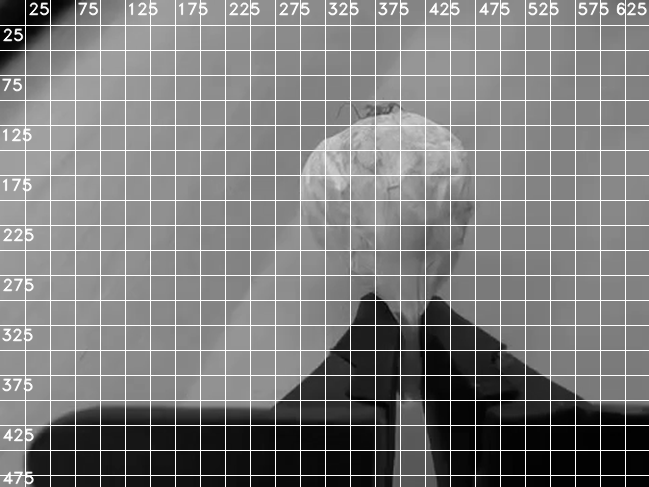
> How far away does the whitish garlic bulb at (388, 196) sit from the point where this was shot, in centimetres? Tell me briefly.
About 9.0 centimeters.
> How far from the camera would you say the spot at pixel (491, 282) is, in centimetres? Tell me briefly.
13.0 centimeters or so.
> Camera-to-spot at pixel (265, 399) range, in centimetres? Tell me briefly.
Its depth is about 12.3 centimeters.
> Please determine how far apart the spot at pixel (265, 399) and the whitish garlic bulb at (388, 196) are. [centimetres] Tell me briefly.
They're about 6.9 centimeters apart.
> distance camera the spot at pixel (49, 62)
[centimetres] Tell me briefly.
Around 19.4 centimeters.
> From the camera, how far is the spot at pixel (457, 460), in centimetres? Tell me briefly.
Maybe 7.1 centimeters.
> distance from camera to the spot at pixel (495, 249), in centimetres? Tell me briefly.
It's 13.4 centimeters away.
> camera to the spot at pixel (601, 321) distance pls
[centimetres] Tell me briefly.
Looks like 12.1 centimeters.
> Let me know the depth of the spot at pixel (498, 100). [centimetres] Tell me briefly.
16.0 centimeters or so.
